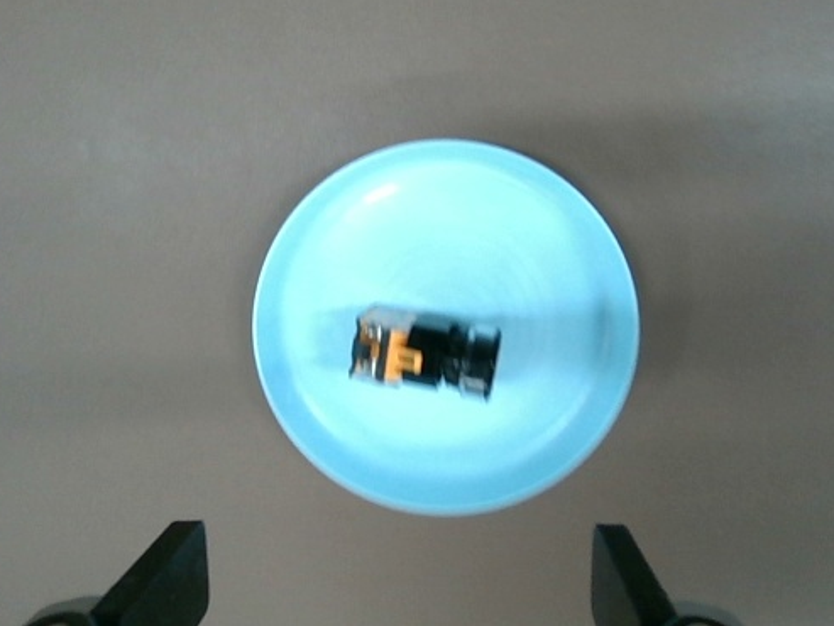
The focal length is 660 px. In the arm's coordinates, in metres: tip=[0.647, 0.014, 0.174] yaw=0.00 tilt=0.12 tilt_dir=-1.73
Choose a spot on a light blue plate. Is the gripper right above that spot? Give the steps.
Light blue plate: at (466, 229)
Where the gripper would land: (423, 385)
Gap right in the image ≈ 0.021 m
Gap up in the image ≈ 0.068 m
Image right, in the arm's axes = (cos(yaw), sin(yaw)) = (cos(0.00), sin(0.00)) = (1.000, 0.000)
Image up, in the arm's axes = (-sin(yaw), cos(yaw)) = (0.000, 1.000)
Move = gap right × image right + gap up × image up = 0.021 × (1.000, 0.000) + 0.068 × (0.000, 1.000) = (0.021, 0.068) m
Goal = tip + move = (0.647, 0.014) + (0.021, 0.068) = (0.668, 0.082) m
Length of the move = √(0.021² + 0.068²) = 0.071 m
Lined up (within 0.02 m)? 0.071 ≥ 0.02, so no
